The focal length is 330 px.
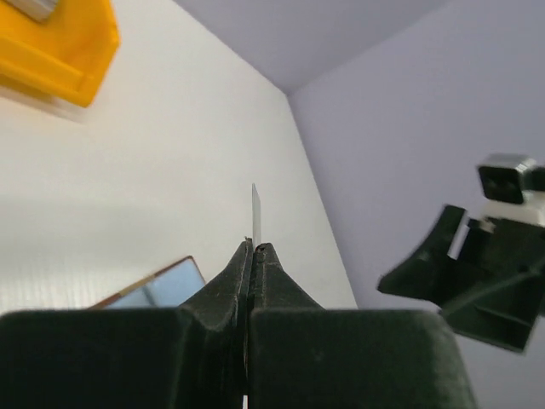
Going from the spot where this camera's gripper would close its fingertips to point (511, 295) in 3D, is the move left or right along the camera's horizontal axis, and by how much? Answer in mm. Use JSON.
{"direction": "right", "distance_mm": 191}

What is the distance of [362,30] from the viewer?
0.805 meters

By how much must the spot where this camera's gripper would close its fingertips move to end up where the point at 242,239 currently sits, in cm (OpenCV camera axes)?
(-4.1, 2.6, 33.9)

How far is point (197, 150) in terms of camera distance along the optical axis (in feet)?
1.562

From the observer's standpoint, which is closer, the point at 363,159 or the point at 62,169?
the point at 62,169

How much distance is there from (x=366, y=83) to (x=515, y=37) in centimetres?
32.8

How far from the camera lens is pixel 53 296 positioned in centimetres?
24.4

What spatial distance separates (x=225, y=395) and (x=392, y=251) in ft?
2.643

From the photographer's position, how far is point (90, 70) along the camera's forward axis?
0.292 meters

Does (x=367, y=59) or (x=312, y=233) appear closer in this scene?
(x=312, y=233)

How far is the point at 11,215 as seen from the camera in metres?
0.241

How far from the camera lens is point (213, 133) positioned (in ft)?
1.745

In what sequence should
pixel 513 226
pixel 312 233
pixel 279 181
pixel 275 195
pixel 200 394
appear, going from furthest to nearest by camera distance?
pixel 312 233
pixel 279 181
pixel 275 195
pixel 513 226
pixel 200 394

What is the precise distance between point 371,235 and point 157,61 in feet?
2.015

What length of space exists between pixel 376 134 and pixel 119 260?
28.57 inches

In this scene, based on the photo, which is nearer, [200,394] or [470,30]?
[200,394]

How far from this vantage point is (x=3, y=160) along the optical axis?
9.82 inches

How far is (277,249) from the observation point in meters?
0.568

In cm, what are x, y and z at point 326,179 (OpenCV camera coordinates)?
(14.1, -8.0, 90.9)

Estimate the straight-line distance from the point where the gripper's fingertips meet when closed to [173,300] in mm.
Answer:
201

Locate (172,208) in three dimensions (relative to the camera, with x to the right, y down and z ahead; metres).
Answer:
(-0.119, 0.000, 0.387)

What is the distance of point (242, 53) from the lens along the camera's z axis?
769 mm

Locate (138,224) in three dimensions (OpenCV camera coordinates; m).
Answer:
(-0.138, 0.016, 0.336)

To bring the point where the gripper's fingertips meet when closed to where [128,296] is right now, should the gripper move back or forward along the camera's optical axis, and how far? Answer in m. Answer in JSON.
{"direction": "forward", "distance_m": 0.139}

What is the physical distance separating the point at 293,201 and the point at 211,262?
0.330 meters

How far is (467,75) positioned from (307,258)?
567mm

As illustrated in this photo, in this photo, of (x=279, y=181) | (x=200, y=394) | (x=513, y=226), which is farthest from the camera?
(x=279, y=181)
